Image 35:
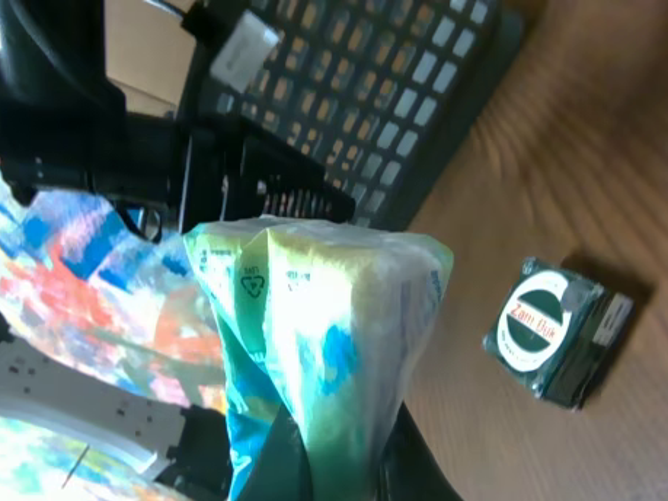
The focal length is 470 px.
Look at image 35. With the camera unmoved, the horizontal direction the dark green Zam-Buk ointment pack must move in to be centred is left.
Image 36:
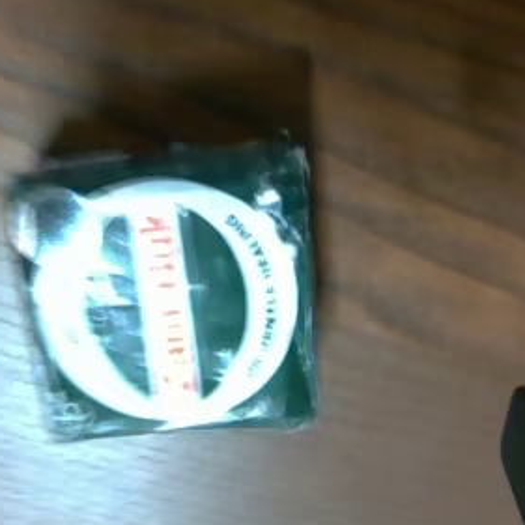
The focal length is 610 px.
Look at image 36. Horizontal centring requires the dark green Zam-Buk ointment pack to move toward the right.
